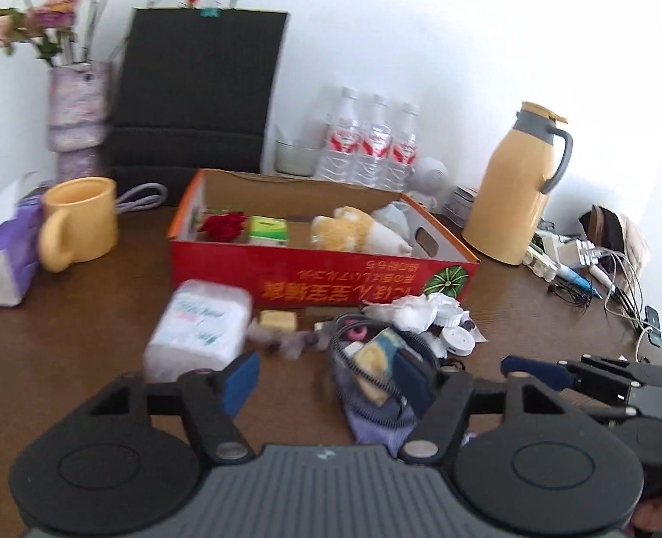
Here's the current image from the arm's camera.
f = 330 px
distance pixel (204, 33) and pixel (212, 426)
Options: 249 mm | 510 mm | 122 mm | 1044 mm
510 mm
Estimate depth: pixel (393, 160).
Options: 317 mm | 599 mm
599 mm
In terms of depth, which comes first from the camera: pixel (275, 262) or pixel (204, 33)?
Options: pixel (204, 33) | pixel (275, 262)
pixel (275, 262)
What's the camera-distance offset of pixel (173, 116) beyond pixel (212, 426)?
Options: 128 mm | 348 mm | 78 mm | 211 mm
348 mm
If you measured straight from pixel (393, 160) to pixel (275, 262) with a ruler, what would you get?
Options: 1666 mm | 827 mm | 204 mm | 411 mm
411 mm
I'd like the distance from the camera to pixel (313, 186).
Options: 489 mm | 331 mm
489 mm
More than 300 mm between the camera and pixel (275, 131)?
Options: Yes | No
Yes
